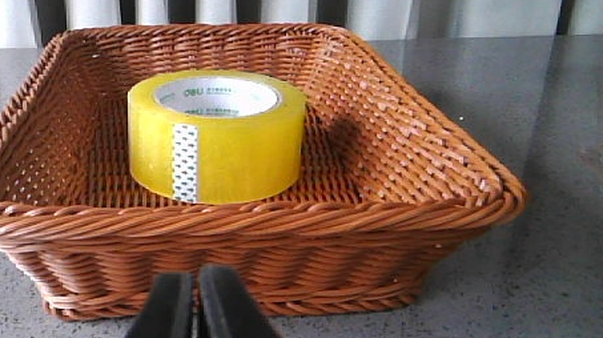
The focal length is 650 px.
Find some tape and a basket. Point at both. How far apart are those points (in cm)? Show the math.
Tape: pixel (216, 139), depth ≈ 36.6 cm
Basket: pixel (234, 237), depth ≈ 26.0 cm
Offset across the image ≈ 4.1 cm
Depth offset = 36.6 - 26.0 = 10.6 cm
Distance = sqrt(offset across the image^2 + depth offset^2) = sqrt(4.1^2 + 10.6^2) = 11.4 cm
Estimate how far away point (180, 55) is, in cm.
56.0
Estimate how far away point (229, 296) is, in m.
0.098
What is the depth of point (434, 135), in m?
0.344
